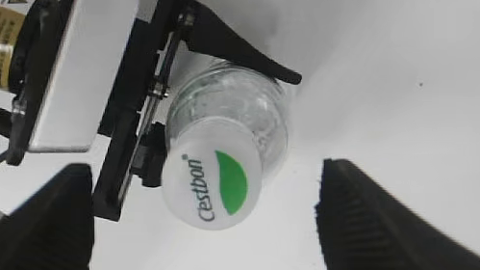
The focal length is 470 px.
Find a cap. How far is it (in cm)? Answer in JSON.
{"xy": [213, 174], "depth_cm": 14.8}
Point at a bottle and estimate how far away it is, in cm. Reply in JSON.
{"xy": [225, 132], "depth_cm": 15.4}
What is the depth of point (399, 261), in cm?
7.6
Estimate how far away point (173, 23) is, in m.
0.252
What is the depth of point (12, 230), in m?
0.086
